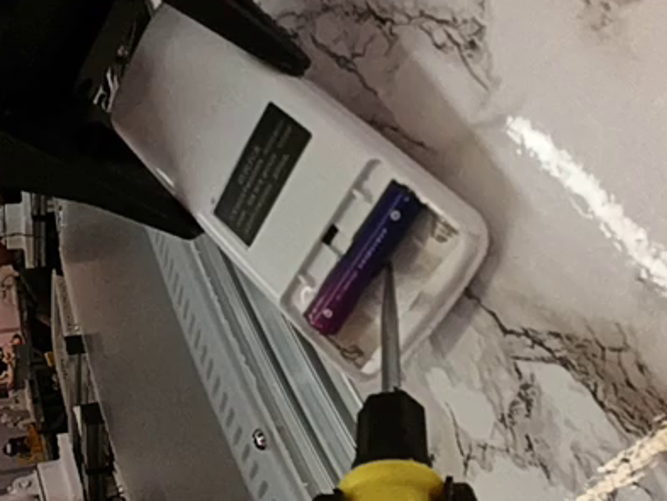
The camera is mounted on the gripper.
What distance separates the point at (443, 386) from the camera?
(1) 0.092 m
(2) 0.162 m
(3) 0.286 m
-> (2) 0.162 m
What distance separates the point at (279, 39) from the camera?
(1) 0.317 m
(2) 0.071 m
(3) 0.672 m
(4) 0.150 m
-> (4) 0.150 m
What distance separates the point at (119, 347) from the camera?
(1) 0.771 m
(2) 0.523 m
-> (2) 0.523 m
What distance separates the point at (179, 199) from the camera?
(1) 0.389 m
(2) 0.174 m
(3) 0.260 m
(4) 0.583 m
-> (2) 0.174 m
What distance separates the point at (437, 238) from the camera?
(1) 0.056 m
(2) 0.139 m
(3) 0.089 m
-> (2) 0.139 m
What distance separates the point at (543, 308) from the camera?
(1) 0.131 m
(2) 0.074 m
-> (1) 0.131 m
